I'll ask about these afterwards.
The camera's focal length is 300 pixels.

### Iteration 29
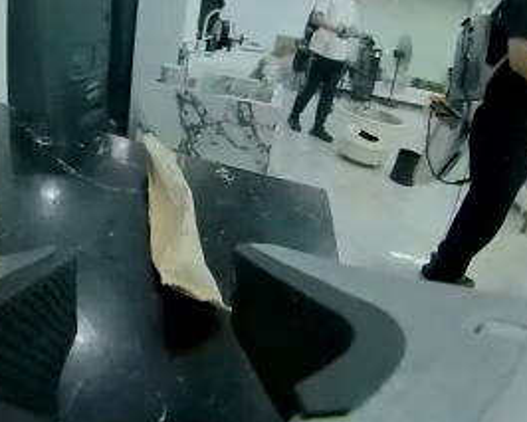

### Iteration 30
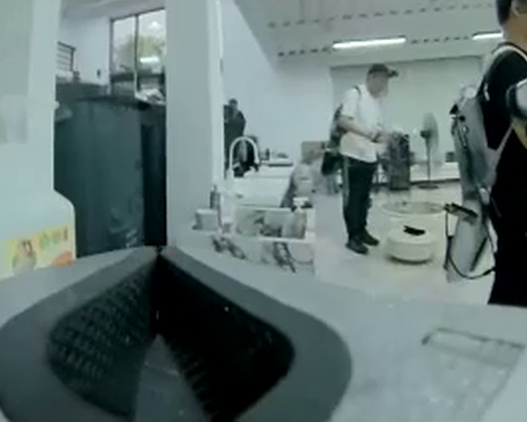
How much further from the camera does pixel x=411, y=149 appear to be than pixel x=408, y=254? About 337.9 centimetres.
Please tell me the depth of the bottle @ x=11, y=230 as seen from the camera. About 18.0 centimetres.
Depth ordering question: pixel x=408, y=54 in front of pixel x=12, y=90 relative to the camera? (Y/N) N.
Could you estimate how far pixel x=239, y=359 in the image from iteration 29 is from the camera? About 16.9 centimetres.
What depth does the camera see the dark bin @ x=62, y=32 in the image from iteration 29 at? About 67.8 centimetres.
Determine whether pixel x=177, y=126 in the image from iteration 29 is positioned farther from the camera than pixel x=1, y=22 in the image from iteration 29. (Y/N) Y.
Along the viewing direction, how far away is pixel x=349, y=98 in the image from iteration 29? About 603.8 centimetres.
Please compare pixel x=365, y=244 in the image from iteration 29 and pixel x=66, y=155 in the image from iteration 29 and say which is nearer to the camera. Pixel x=66, y=155 in the image from iteration 29.
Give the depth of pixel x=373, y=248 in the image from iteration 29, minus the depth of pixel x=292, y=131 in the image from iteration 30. -396.5 centimetres.
